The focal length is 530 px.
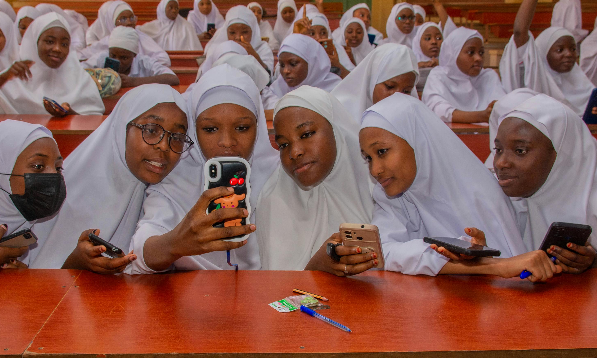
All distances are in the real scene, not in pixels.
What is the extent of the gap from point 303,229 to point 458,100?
3158 mm

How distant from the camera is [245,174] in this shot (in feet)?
4.75

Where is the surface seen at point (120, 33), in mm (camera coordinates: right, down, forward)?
(-2117, -1733, 6234)

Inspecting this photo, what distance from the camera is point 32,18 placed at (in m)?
7.44

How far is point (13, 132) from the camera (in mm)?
1803

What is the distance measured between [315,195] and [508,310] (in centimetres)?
93

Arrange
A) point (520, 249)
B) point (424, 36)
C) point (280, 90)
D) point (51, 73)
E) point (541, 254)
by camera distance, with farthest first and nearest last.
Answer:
point (424, 36)
point (280, 90)
point (51, 73)
point (520, 249)
point (541, 254)

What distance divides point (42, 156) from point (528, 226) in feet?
6.00

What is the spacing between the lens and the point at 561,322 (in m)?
1.33

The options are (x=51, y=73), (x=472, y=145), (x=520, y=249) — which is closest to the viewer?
(x=520, y=249)

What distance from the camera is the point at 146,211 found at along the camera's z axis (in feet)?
6.27

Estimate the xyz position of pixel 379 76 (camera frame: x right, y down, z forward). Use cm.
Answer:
(54, -68, 358)

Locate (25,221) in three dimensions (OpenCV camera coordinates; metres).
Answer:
(-1.00, 0.16, 1.88)

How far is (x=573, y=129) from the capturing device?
191cm

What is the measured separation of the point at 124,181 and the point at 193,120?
1.20 feet

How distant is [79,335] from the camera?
1.20 meters

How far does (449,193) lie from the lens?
1.94 m

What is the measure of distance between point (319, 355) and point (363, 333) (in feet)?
0.50

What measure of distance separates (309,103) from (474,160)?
0.65 metres

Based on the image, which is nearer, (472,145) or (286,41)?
(472,145)

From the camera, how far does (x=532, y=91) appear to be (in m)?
2.30

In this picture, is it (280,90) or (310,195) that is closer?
(310,195)

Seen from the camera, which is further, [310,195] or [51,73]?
[51,73]
